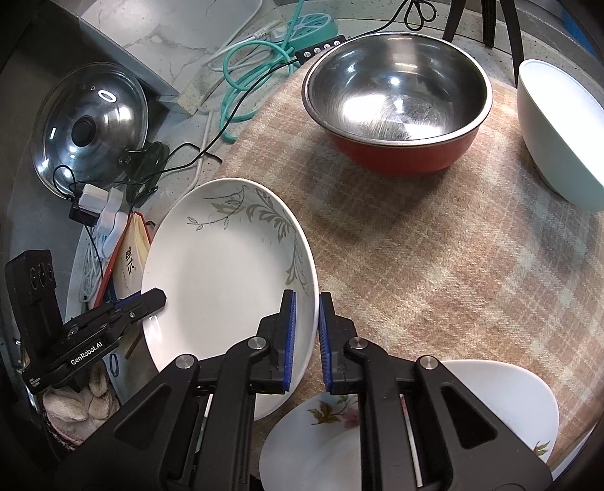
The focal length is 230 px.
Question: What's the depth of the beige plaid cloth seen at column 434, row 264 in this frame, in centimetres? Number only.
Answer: 11.6

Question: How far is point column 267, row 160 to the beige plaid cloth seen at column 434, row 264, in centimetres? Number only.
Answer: 15.1

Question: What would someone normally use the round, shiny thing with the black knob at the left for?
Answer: It looks like a pot or pan lid, which is used to cover cookware while cooking.

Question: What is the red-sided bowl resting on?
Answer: It is resting on a brown and beige checked cloth.

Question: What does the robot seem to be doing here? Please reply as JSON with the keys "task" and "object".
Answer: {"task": "gripping or handling tableware", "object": "white plate with a leafy pattern"}

